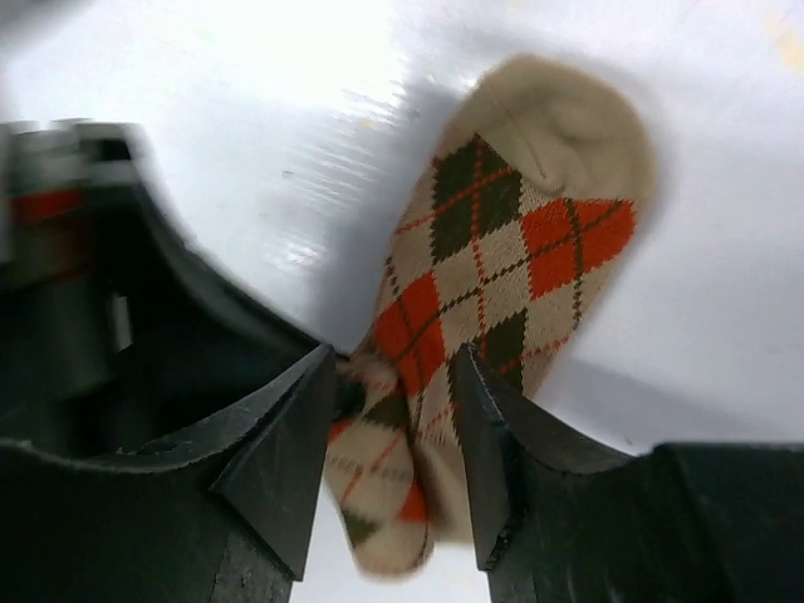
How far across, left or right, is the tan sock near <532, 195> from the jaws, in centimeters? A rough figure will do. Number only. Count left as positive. -5
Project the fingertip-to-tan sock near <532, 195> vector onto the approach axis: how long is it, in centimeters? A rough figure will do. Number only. 6
